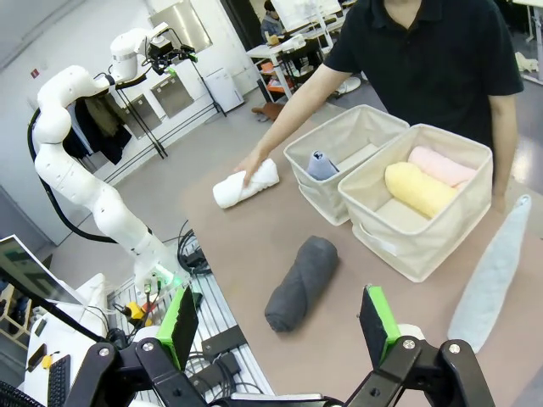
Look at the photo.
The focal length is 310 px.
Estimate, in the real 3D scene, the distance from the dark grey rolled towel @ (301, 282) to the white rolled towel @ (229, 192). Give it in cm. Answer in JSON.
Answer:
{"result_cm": 44.7}
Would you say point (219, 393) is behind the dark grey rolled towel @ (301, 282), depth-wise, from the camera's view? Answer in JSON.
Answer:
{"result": true}
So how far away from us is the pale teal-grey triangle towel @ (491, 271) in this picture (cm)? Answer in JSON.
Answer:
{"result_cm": 37.6}
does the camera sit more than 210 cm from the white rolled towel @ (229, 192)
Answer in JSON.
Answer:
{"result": false}
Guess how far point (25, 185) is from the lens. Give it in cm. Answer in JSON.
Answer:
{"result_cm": 322.8}
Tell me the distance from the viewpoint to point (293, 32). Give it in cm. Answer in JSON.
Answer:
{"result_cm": 310.7}
